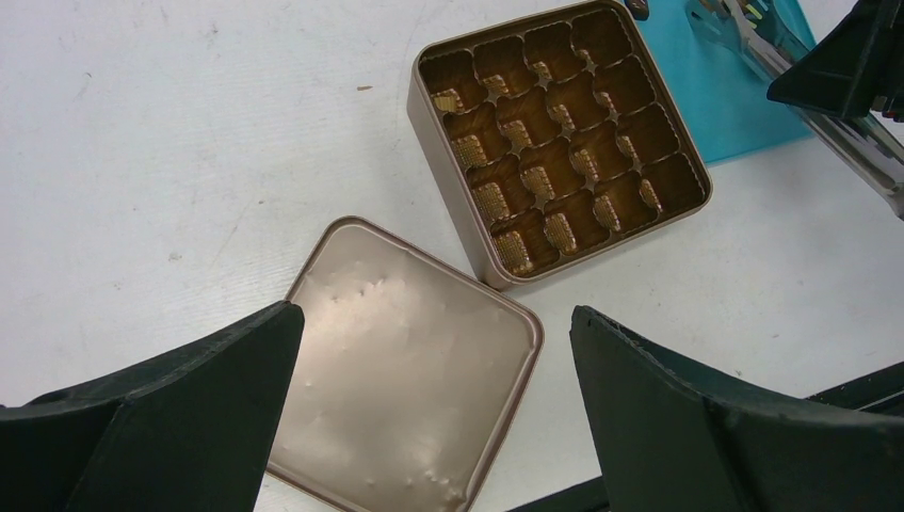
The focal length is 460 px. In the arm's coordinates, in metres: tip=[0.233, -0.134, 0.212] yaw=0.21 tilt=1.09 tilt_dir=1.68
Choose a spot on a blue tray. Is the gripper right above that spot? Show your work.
Blue tray: pixel (739, 123)
Going straight down, the gripper lands at: (396, 336)
Offset right in the picture: about 0.311 m
Offset up in the picture: about 0.199 m
Picture right, in the arm's axes = (cos(yaw), sin(yaw)) = (cos(0.21), sin(0.21)) = (0.978, 0.208)
Picture up, in the arm's axes = (-sin(yaw), cos(yaw)) = (-0.208, 0.978)
Move = offset right * picture right + offset up * picture up = 0.311 * (0.978, 0.208) + 0.199 * (-0.208, 0.978) = (0.263, 0.259) m
Goal = tip + move = (0.233, -0.134) + (0.263, 0.259) = (0.496, 0.125) m
Distance to move = sqrt(0.263^2 + 0.259^2) = 0.369 m
Lined up (within 0.02 m)? 0.369 >= 0.02, so no
